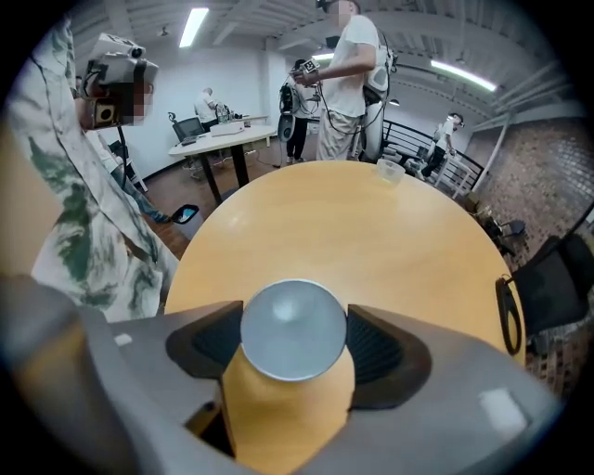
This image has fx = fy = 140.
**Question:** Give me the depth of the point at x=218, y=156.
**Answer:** 90.7 inches or so.

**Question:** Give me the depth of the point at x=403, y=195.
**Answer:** 15.1 inches or so.

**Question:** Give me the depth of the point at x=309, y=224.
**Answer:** 10.8 inches or so.

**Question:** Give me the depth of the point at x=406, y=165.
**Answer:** 45.0 inches or so.

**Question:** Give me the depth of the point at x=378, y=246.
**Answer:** 9.6 inches or so.

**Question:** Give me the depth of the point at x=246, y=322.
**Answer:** 3.4 inches or so.

